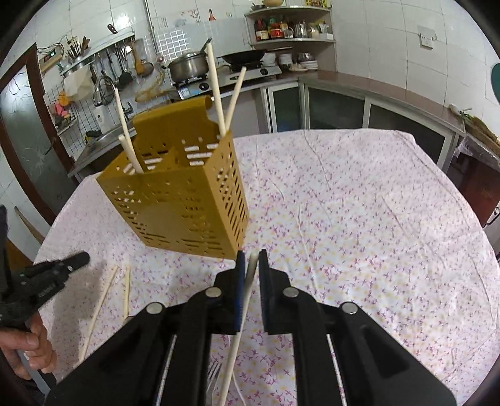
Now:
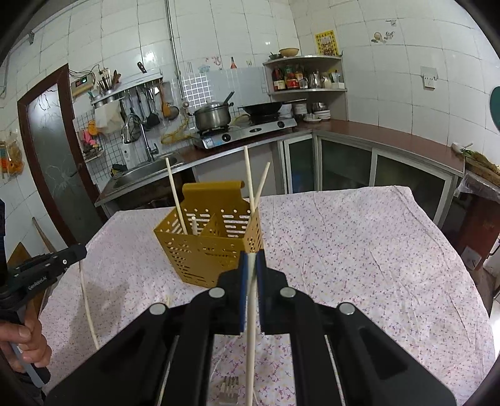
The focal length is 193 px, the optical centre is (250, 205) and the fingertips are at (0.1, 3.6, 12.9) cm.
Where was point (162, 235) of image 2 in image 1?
[105, 184]
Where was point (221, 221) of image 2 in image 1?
[183, 157]
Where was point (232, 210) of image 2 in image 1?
[197, 138]
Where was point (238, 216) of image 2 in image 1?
[205, 146]
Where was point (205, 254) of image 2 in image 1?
[162, 202]
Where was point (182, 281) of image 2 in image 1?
[144, 245]
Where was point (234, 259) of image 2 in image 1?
[198, 203]
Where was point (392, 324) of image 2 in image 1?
[420, 295]
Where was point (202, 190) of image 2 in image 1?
[157, 117]
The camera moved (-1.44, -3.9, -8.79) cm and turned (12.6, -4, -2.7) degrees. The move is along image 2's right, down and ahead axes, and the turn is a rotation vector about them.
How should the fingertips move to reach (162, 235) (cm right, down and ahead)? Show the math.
In image 1: (105, 184)
Lens distortion: too large to triangulate
Depth by eye ~ 27.1 cm
Right of the camera ~ -13.6 cm
Down from the camera ~ 4.7 cm
Offset = (right, down, depth) - fingertips = (-13.6, 4.7, 27.1) - (0.1, 3.6, 12.9) = (-13.7, 1.1, 14.2) cm
Between the fingers? no
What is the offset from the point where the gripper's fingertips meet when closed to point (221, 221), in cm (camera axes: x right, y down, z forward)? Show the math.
In image 1: (183, 157)
Lens distortion: too large to triangulate
Depth by eye ~ 32.2 cm
Right of the camera = (x - centre x) * depth / focal length = (221 - 250) * 32.2 / 193 = -4.8 cm
Down from the camera = (y - centre y) * depth / focal length = (221 - 205) * 32.2 / 193 = 2.7 cm
Offset = (right, down, depth) - fingertips = (-4.8, 2.7, 32.2) - (0.1, 3.6, 12.9) = (-4.9, -0.9, 19.3) cm
Between the fingers? no
